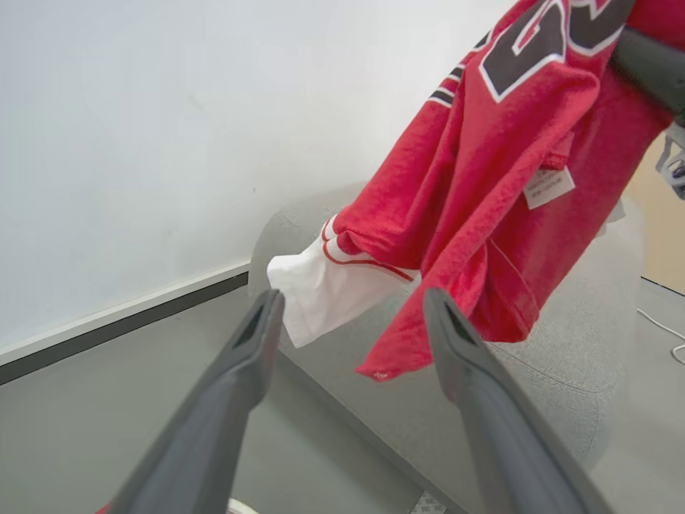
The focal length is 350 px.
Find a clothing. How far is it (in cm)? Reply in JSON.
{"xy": [526, 115], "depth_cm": 14.9}
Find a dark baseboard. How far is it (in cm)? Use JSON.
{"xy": [9, 372], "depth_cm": 56.2}
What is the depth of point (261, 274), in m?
0.58
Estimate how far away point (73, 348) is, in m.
0.63
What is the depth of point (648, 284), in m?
1.37
